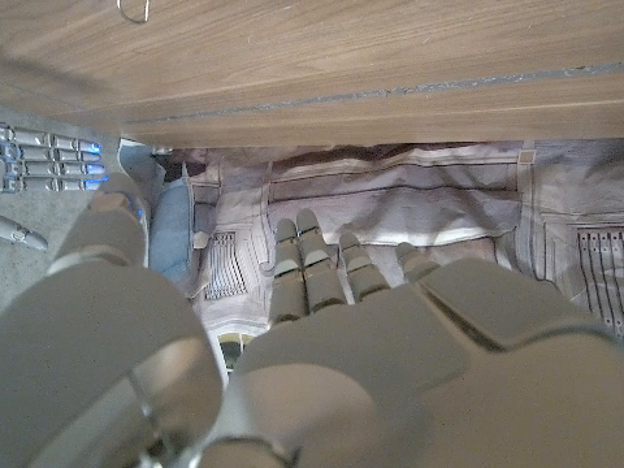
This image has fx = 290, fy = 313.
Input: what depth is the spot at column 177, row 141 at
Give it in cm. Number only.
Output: 87.1
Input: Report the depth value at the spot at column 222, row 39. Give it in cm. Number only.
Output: 31.8
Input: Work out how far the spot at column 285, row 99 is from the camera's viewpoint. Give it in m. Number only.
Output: 0.471
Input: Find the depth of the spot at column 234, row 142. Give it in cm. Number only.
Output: 82.0
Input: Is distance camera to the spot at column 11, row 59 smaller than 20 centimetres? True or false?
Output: false
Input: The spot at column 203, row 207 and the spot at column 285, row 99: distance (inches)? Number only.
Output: 23.3
